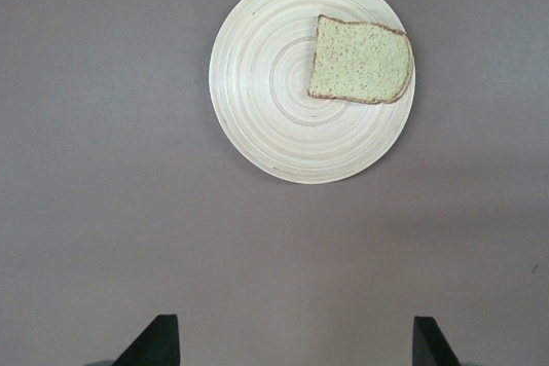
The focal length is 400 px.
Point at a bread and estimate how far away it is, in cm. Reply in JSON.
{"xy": [362, 59], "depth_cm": 57.1}
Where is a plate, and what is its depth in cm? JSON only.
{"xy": [304, 139], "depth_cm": 61.8}
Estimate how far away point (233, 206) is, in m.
0.656
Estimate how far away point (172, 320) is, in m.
0.146
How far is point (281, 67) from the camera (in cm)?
60.7
